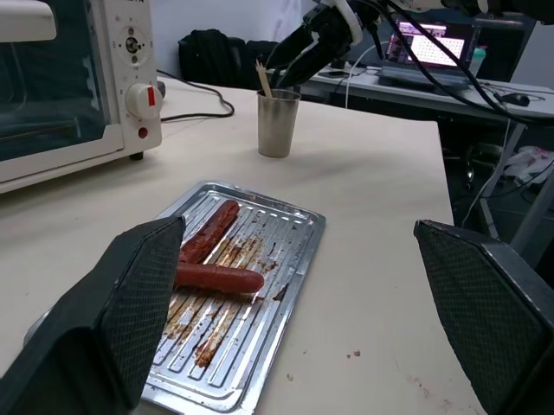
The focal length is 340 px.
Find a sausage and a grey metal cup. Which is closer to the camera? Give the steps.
Sausage: pixel (212, 277), depth ≈ 24.2 cm
Grey metal cup: pixel (278, 111), depth ≈ 45.9 cm
Comparison: 24.2 < 45.9
Closer: sausage
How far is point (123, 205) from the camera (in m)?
0.342
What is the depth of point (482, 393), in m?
0.072
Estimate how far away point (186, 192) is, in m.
0.359
